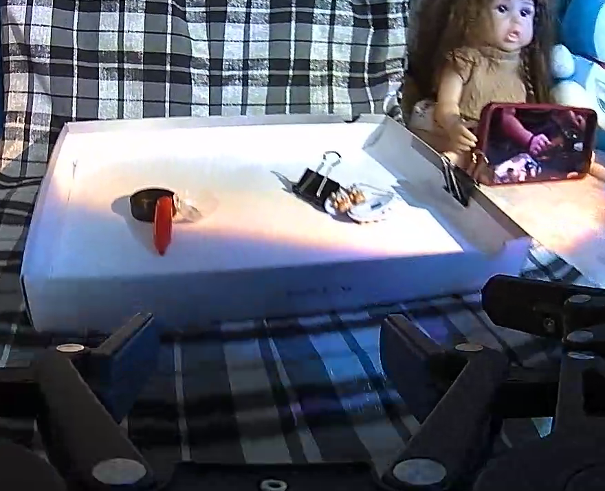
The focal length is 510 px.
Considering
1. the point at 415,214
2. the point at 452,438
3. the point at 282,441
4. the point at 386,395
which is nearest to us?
the point at 452,438

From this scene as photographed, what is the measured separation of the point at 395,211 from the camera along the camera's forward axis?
0.39 metres

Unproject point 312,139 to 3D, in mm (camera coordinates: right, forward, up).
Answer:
(10, 468, 98)

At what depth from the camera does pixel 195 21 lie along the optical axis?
1.415ft

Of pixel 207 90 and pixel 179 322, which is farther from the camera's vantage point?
pixel 207 90

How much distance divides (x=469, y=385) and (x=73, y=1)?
44.6cm

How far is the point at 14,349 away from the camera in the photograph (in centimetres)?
22.4

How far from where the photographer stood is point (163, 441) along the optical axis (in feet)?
0.65

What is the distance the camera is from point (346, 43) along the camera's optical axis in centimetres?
47.7

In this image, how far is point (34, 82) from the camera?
1.279 ft

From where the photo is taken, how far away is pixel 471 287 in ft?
1.02

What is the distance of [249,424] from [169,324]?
2.84 inches

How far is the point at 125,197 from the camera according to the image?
1.186 ft

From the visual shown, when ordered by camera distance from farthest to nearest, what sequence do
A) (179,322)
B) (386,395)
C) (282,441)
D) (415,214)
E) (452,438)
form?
(415,214) > (179,322) > (386,395) > (282,441) > (452,438)

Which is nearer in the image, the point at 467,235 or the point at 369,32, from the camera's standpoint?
the point at 467,235

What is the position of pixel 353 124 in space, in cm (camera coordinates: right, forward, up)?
(4.9, 48.1, 11.5)

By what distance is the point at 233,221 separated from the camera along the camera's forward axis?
1.160 ft

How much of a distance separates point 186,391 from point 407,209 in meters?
0.23

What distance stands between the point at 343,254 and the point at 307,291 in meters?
0.07

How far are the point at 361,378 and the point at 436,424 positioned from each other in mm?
170

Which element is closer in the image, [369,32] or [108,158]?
[108,158]

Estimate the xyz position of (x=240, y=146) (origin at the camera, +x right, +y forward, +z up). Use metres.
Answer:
(-0.055, 0.444, 0.087)

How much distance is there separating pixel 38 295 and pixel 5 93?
0.26 meters
